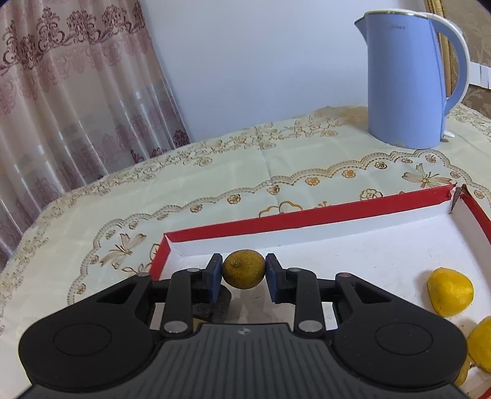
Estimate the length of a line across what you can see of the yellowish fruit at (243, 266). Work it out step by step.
True size: about 2.5 cm
Edge pixels: (243, 249), (243, 289)
Size in pixels = 289 - 249 = 40 px
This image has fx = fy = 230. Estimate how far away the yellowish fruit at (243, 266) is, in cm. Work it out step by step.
Distance from the camera = focal length * true size / size in pixels = 230 * 2.5 / 40 = 14.4 cm
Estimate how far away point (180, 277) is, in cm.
9.2
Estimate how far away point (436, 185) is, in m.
0.214
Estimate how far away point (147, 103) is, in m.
1.009
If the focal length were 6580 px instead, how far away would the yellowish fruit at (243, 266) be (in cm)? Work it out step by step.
Distance from the camera = focal length * true size / size in pixels = 6580 * 2.5 / 40 = 411.2 cm
